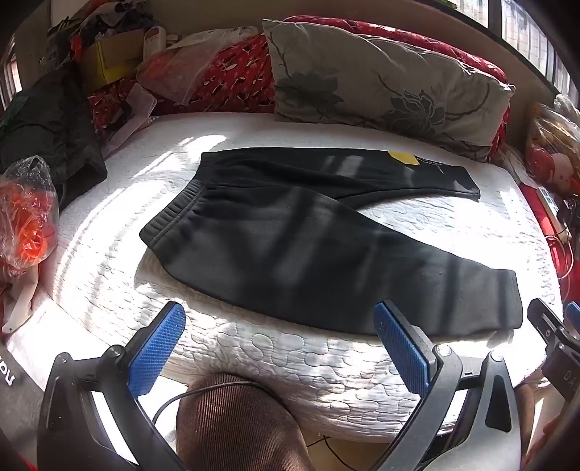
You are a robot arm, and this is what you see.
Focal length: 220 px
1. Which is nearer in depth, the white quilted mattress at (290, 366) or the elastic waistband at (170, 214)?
The white quilted mattress, I think.
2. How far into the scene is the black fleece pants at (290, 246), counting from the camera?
The black fleece pants at (290, 246) sit about 23.2 cm away.
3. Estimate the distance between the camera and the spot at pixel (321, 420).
16.4 cm or so.
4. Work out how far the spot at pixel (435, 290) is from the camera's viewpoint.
The depth is 20.4 cm.
